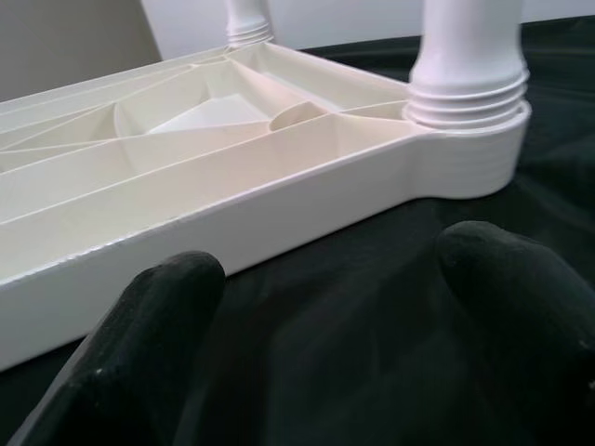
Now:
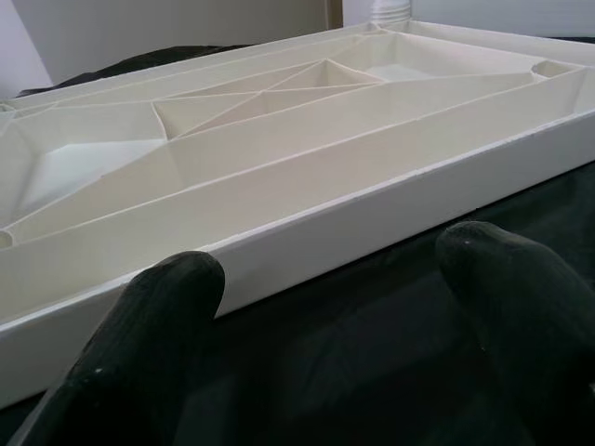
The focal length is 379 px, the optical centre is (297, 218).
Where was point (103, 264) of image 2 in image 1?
out of view
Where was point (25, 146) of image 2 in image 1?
out of view
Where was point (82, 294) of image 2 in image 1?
out of view
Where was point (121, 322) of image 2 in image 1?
on the gripper
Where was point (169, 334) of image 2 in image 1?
on the gripper
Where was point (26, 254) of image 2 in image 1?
out of view
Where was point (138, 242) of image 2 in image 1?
out of view
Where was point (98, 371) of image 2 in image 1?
on the gripper
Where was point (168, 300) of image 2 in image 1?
on the gripper
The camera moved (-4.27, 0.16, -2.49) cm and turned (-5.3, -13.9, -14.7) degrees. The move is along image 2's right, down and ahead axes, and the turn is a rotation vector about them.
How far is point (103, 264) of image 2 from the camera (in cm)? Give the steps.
Match in image 1: out of view, so can't triangulate
Depth by eye ≈ 11.8 cm
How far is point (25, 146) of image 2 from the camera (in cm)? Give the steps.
Match in image 1: out of view, so can't triangulate
Depth by eye ≈ 25.3 cm
